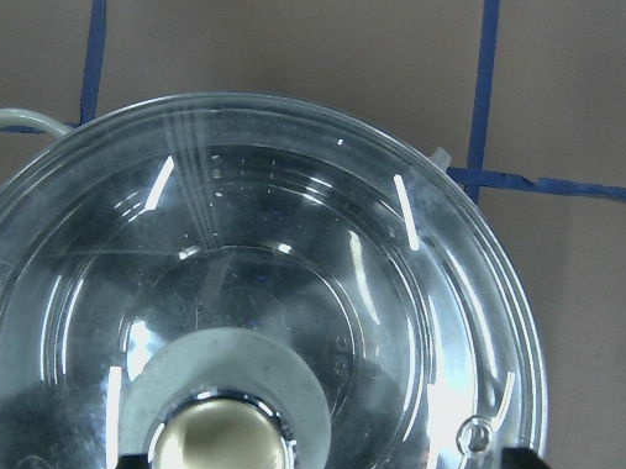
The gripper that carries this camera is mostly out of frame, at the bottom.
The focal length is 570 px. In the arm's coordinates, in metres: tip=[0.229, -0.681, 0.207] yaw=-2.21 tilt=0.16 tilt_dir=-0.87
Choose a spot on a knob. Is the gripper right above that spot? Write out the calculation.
Knob: pixel (221, 458)
Going straight down, the gripper lands at: (313, 439)
Error right in the picture ≈ -0.028 m
Error up in the picture ≈ 0.001 m
Picture right, in the arm's axes = (cos(yaw), sin(yaw)) = (cos(-2.21), sin(-2.21)) = (-0.597, -0.803)
Picture up, in the arm's axes = (-sin(yaw), cos(yaw)) = (0.803, -0.597)
Move = error right * picture right + error up * picture up = -0.028 * (-0.597, -0.803) + 0.001 * (0.803, -0.597) = (0.018, 0.022) m
Goal = tip + move = (0.229, -0.681) + (0.018, 0.022) = (0.247, -0.659) m
Length of the move = sqrt(0.018^2 + 0.022^2) = 0.028 m
Lined up (within 0.02 m)? 0.028 >= 0.02, so no
